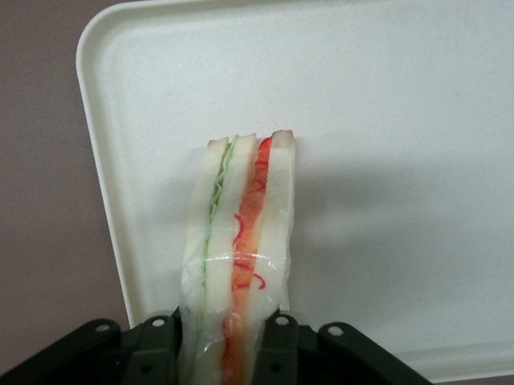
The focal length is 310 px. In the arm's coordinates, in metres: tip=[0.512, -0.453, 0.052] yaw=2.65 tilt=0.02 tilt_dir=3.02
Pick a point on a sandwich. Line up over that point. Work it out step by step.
Sandwich: pixel (238, 241)
Where the gripper would land: (236, 296)
Error right in the picture ≈ 0.004 m
Error up in the picture ≈ 0.037 m
Picture right, in the arm's axes = (cos(yaw), sin(yaw)) = (cos(2.65), sin(2.65)) = (-0.882, 0.472)
Picture up, in the arm's axes = (-sin(yaw), cos(yaw)) = (-0.472, -0.882)
Move = error right × picture right + error up × picture up = 0.004 × (-0.882, 0.472) + 0.037 × (-0.472, -0.882) = (-0.021, -0.031) m
New position = tip + move = (0.512, -0.453) + (-0.021, -0.031) = (0.491, -0.484) m
Length of the move = √((-0.021)² + (-0.031)²) = 0.037 m
Already lined up (within 0.02 m)? 0.037 ≥ 0.02, so no
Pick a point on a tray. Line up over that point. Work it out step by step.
Tray: pixel (401, 160)
Where the gripper would land: (236, 296)
Error right in the picture ≈ 0.107 m
Error up in the picture ≈ 0.067 m
Picture right, in the arm's axes = (cos(yaw), sin(yaw)) = (cos(2.65), sin(2.65)) = (-0.882, 0.472)
Picture up, in the arm's axes = (-sin(yaw), cos(yaw)) = (-0.472, -0.882)
Move = error right × picture right + error up × picture up = 0.107 × (-0.882, 0.472) + 0.067 × (-0.472, -0.882) = (-0.126, -0.009) m
New position = tip + move = (0.512, -0.453) + (-0.126, -0.009) = (0.386, -0.462) m
Length of the move = √((-0.126)² + (-0.009)²) = 0.126 m
Already lined up (within 0.02 m)? 0.126 ≥ 0.02, so no
